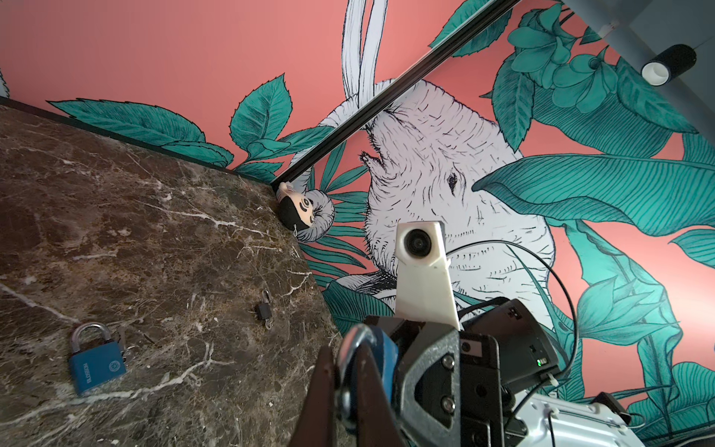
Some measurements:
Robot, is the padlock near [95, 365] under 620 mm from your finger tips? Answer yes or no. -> Yes.
